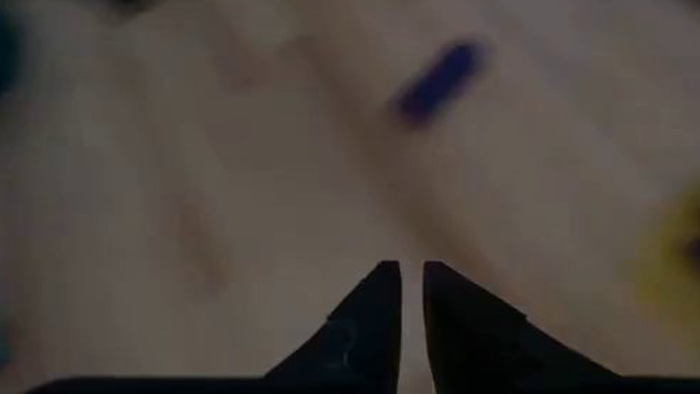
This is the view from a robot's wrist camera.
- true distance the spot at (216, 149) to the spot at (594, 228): 10.3 inches
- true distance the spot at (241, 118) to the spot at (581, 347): 10.8 inches
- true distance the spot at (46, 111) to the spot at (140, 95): 3.5 inches
